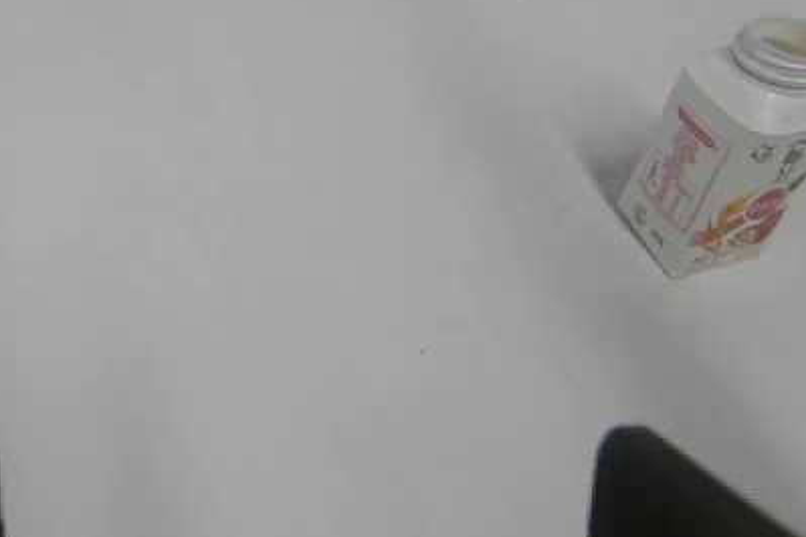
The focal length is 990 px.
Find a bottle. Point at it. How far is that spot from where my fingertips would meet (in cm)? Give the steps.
Where the fingertips would meet: pixel (297, 504), depth ≈ 12.0 cm
Bottle: pixel (756, 108), depth ≈ 40.0 cm
Ahead = object depth − fingertip depth = 40.0 − 12.0 = 28.0 cm
Right of the fingertips ≈ 19.0 cm
Down from the fingertips ≈ -7.7 cm
Total distance = √(ahead² + right² + down²) = √(28.0² + 19.0² + (-7.7)²) = 34.7 cm
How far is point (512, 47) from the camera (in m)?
0.571
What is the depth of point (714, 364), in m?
0.426
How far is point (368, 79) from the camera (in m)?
0.544
